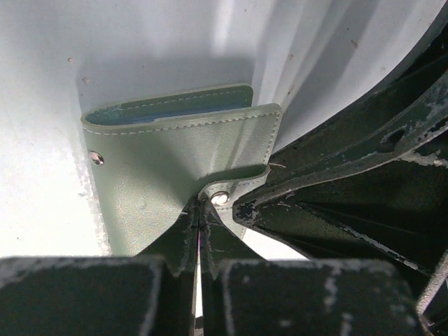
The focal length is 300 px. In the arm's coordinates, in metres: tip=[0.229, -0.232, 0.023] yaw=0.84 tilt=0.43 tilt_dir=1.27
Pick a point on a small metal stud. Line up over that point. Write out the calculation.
Small metal stud: pixel (96, 157)
Spot straight below the gripper: (188, 186)
Gap right in the picture ≈ -0.040 m
Gap up in the picture ≈ 0.038 m
Picture right, in the arm's axes = (cos(yaw), sin(yaw)) = (cos(0.84), sin(0.84)) = (0.667, 0.745)
Picture up, in the arm's axes = (-sin(yaw), cos(yaw)) = (-0.745, 0.667)
Move = gap right × picture right + gap up × picture up = -0.040 × (0.667, 0.745) + 0.038 × (-0.745, 0.667) = (-0.055, -0.004) m
Target = tip + move = (0.229, -0.232) + (-0.055, -0.004) = (0.174, -0.236) m
Distance to move = √((-0.055)² + (-0.004)²) = 0.055 m
Lined up before the move (within 0.02 m)? 0.055 ≥ 0.02, so no
